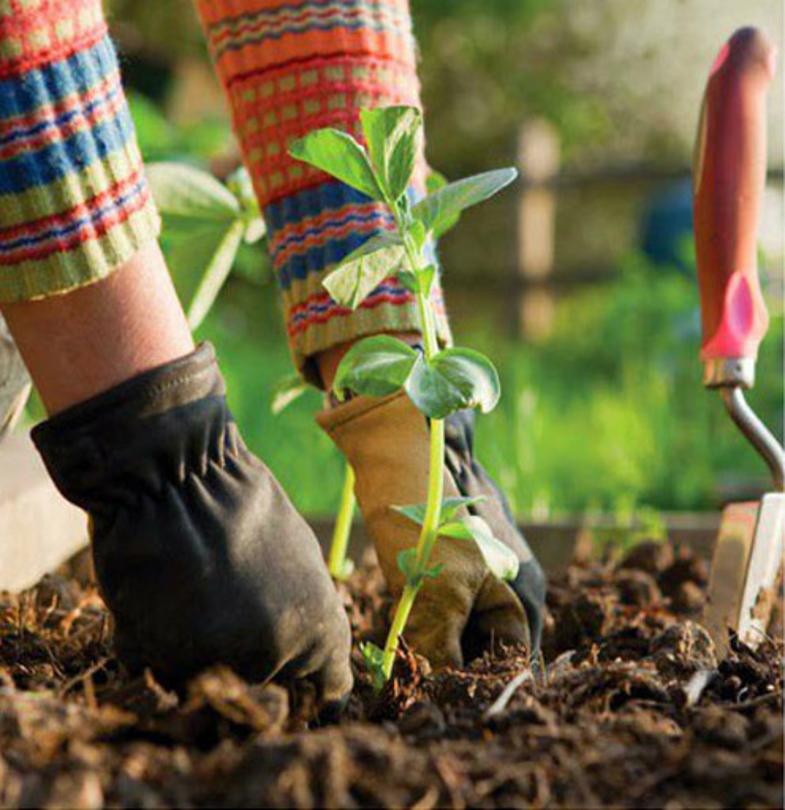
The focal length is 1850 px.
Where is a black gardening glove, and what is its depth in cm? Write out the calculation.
Pixel: (195, 535)
Edges: (100, 396), (328, 706)
Apparent size = sqrt((328 - 100)^2 + (706 - 396)^2) = 385 px
True size: about 15.2 cm
Depth = focal length * true size / apparent size = 1850 * 15.2 / 385 = 73.0 cm
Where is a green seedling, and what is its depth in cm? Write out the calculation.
Pixel: (399, 358)
Edges: (385, 111), (390, 676)
Apparent size = sqrt((390 - 385)^2 + (676 - 111)^2) = 565 px
True size: about 23.2 cm
Depth = focal length * true size / apparent size = 1850 * 23.2 / 565 = 76.0 cm
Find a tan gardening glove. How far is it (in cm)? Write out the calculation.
Pixel: (466, 575)
Edges: (364, 397), (497, 638)
Apparent size = sqrt((497 - 364)^2 + (638 - 397)^2) = 275 px
True size: about 12.8 cm
Depth = focal length * true size / apparent size = 1850 * 12.8 / 275 = 86.1 cm
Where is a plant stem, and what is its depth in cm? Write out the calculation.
Pixel: (432, 480)
Edges: (388, 679), (398, 214)
Apparent size = sqrt((398 - 388)^2 + (679 - 214)^2) = 465 px
True size: about 19.6 cm
Depth = focal length * true size / apparent size = 1850 * 19.6 / 465 = 78.0 cm
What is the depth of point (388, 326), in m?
0.872
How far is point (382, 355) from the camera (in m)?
0.753
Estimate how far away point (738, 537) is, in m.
0.979
